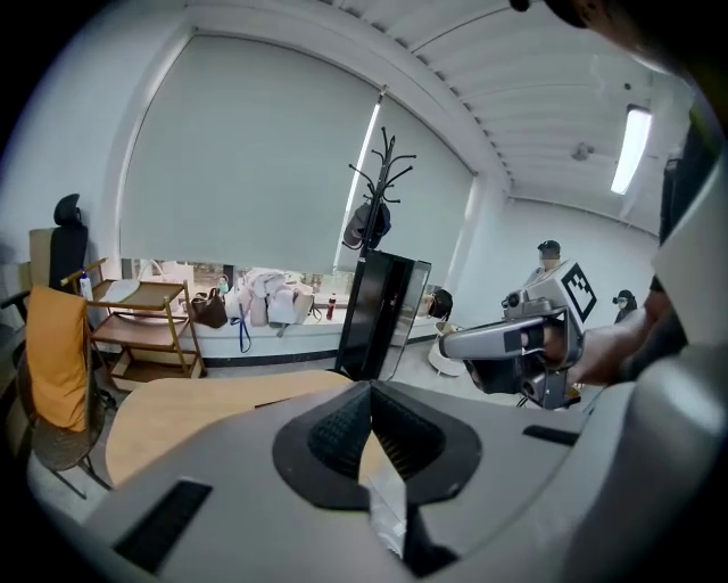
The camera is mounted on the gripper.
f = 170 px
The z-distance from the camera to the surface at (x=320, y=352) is 1.46 m.
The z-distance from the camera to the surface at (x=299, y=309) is 1.22 m.
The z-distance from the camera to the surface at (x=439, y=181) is 1.68 m.
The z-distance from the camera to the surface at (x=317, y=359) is 1.48 m.
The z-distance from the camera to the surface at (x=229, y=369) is 1.05 m.
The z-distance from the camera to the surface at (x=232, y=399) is 0.49 m.
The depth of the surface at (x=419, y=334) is 2.17 m.
